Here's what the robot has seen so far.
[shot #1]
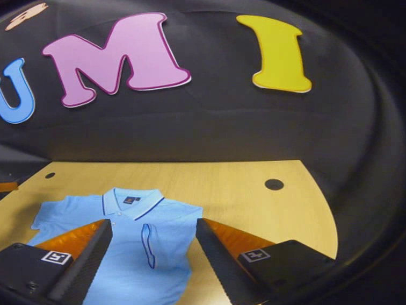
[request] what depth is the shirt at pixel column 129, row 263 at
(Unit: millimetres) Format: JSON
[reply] {"answer_mm": 264}
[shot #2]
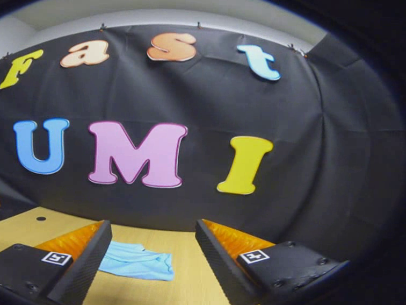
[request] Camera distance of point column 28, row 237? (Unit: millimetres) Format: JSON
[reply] {"answer_mm": 363}
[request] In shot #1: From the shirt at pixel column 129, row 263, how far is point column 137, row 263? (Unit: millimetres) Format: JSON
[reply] {"answer_mm": 18}
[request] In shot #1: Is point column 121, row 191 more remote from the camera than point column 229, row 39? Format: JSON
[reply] {"answer": true}
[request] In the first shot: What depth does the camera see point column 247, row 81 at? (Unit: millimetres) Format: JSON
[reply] {"answer_mm": 424}
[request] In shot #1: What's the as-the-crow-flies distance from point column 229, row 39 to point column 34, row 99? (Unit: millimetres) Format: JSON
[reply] {"answer_mm": 653}
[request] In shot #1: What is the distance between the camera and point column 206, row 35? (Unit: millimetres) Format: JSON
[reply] {"answer_mm": 330}
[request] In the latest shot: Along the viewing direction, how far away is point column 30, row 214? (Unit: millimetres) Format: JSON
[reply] {"answer_mm": 527}
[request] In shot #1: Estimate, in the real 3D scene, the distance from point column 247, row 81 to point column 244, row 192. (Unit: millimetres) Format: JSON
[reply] {"answer_mm": 348}
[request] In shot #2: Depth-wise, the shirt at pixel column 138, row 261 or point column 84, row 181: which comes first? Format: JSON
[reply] {"answer": "shirt at pixel column 138, row 261"}
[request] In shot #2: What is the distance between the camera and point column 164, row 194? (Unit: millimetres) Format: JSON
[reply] {"answer_mm": 680}
